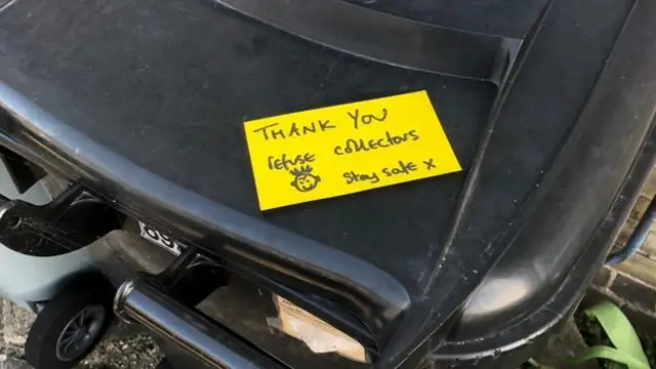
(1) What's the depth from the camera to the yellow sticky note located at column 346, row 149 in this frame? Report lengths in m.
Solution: 0.793 m
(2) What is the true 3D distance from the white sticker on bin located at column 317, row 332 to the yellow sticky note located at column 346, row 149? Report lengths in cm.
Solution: 13.7 cm
